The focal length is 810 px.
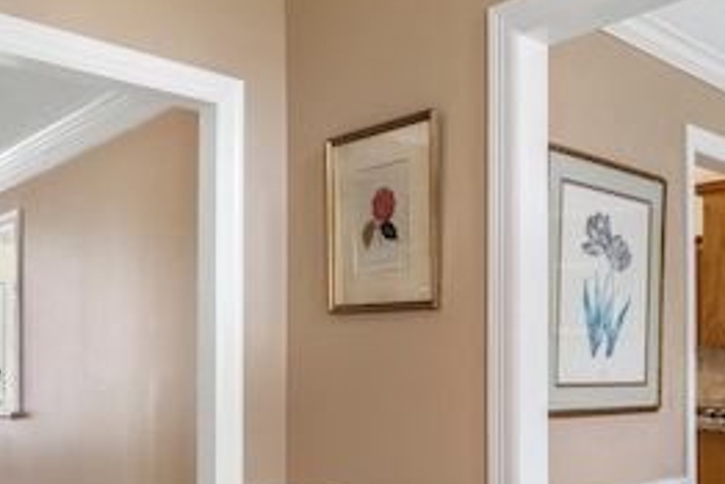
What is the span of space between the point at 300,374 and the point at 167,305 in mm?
998

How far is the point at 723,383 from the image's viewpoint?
4.16 meters

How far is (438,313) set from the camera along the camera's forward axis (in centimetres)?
233

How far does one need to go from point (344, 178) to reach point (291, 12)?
0.71 metres

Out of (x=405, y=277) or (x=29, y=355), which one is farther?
(x=29, y=355)

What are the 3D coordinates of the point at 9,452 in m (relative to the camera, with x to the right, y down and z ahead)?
(-2.12, 1.28, 4.88)

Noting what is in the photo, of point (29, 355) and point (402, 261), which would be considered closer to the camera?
point (402, 261)

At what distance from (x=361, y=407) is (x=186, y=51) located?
1285mm

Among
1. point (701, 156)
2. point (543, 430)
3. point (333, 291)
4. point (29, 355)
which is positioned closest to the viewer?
point (543, 430)

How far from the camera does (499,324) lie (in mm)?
2117

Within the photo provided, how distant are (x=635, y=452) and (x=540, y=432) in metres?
1.00

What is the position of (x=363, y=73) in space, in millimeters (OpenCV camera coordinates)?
(9, -522, 2663)

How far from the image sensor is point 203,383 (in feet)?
8.87

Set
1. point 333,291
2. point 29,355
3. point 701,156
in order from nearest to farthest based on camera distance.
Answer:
point 333,291, point 701,156, point 29,355

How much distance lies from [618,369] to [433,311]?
92 cm

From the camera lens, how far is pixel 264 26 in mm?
2973

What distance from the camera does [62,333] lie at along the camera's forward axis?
4427mm

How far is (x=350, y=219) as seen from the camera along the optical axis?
8.65ft

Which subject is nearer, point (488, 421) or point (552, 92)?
point (488, 421)

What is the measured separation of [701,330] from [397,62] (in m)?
2.65

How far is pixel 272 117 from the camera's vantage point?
293 cm

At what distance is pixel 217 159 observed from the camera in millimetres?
2770

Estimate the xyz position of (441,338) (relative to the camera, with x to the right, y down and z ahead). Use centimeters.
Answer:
(23, 28, 231)
